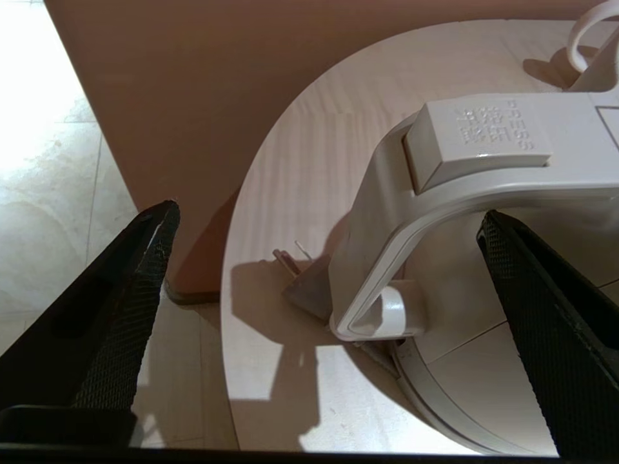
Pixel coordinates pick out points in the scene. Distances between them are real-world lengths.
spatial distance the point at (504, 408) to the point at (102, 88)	0.489 meters
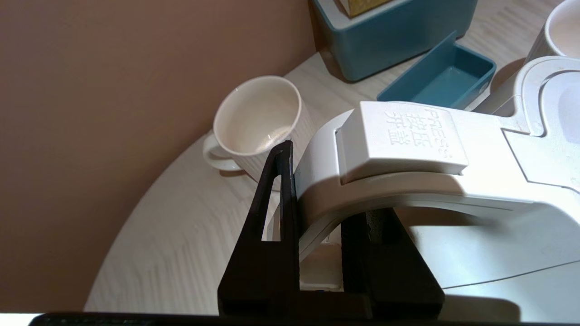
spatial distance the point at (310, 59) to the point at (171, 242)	0.323 meters
